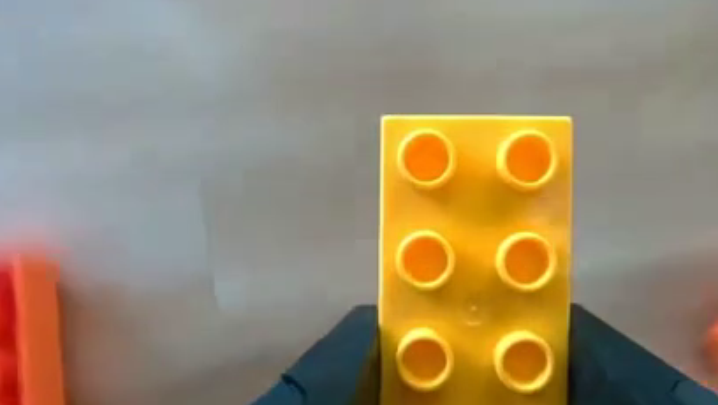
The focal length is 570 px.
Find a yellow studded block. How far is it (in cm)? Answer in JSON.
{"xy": [476, 169], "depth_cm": 9.0}
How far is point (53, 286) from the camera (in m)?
0.17
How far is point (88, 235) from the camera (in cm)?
18.1
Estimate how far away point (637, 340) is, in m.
0.20
